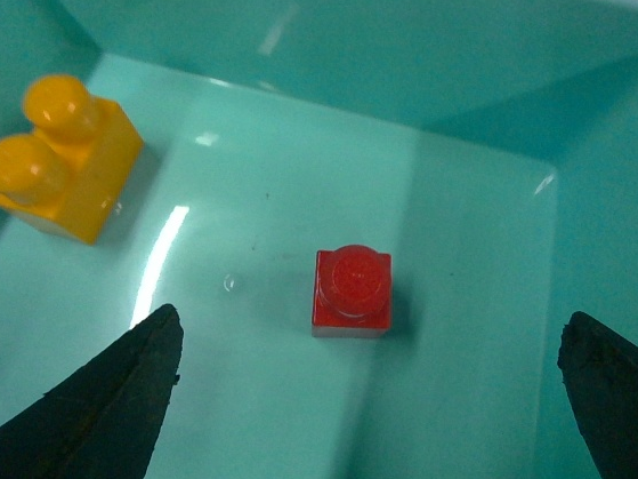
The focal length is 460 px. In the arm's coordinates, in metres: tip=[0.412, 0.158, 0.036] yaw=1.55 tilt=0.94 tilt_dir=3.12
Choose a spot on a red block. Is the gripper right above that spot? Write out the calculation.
Red block: pixel (352, 293)
Where the gripper would land: (345, 374)
Gap right in the picture ≈ 0.000 m
Gap up in the picture ≈ 0.021 m
Picture right, in the arm's axes = (cos(yaw), sin(yaw)) = (cos(1.55), sin(1.55)) = (0.021, 1.000)
Picture up, in the arm's axes = (-sin(yaw), cos(yaw)) = (-1.000, 0.021)
Move = gap right × picture right + gap up × picture up = 0.000 × (0.021, 1.000) + 0.021 × (-1.000, 0.021) = (-0.021, 0.000) m
Goal = tip + move = (0.412, 0.158) + (-0.021, 0.000) = (0.391, 0.158) m
Distance to move = √((-0.021)² + 0.000²) = 0.021 m
Lined up (within 0.02 m)? 0.021 ≥ 0.02, so no
